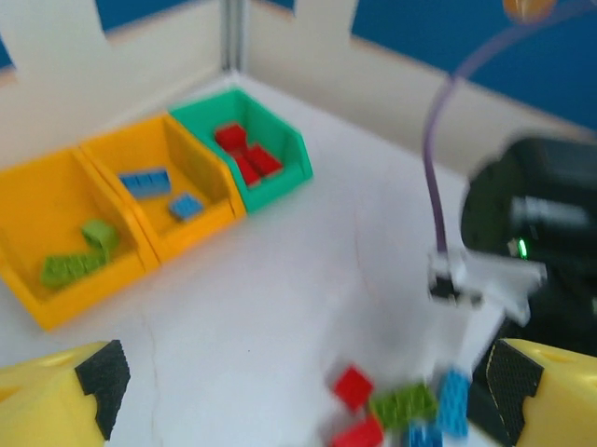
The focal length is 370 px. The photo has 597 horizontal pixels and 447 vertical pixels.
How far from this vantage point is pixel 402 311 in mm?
437

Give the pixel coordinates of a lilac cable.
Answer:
(429,157)

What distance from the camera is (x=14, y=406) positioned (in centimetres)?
6.3

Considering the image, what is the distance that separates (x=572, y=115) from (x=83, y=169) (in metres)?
0.660

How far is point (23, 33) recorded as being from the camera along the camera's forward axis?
421mm

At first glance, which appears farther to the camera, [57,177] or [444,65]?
[444,65]

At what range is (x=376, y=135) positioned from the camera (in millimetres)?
710

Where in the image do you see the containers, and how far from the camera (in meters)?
[191,232], 0.421 meters

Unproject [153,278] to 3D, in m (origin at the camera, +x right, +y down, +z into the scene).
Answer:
(-0.167, 0.064, 0.419)

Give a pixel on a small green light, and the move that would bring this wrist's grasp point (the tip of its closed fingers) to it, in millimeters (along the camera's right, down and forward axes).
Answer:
[523,249], offset (113, -21, 92)

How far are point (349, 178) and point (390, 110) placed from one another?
18.2cm

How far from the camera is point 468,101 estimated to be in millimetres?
586

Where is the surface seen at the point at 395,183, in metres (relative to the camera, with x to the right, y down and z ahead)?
(0.153, -0.062, 0.585)

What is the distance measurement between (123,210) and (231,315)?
0.159m

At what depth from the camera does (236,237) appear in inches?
18.64

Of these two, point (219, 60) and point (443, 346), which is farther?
point (219, 60)

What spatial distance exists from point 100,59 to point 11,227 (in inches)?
10.36

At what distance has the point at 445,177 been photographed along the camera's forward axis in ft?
2.014

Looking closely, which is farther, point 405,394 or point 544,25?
point 544,25

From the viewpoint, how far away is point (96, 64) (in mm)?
518
